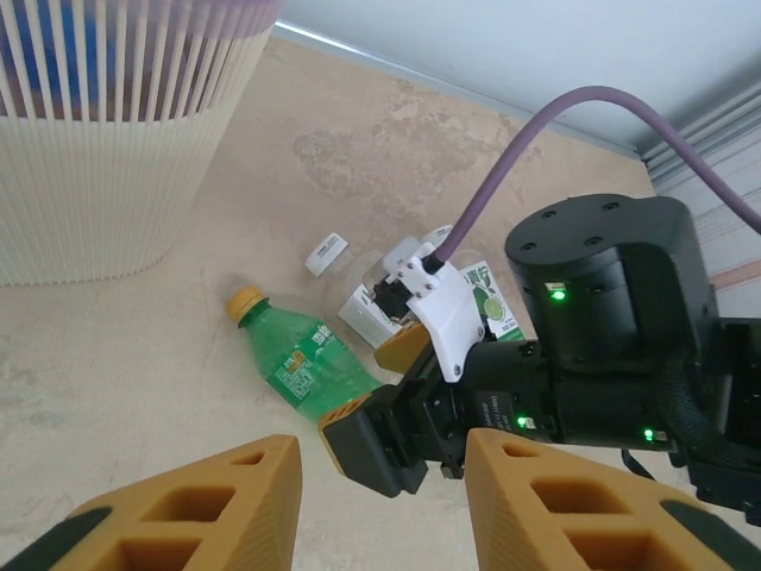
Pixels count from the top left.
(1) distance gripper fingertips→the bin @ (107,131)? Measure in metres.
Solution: 0.179 meters
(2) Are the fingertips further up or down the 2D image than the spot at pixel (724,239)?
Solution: down
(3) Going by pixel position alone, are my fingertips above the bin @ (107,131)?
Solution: no
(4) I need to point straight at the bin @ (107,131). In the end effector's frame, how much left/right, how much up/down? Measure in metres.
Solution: left: 0.114 meters, then up: 0.044 meters
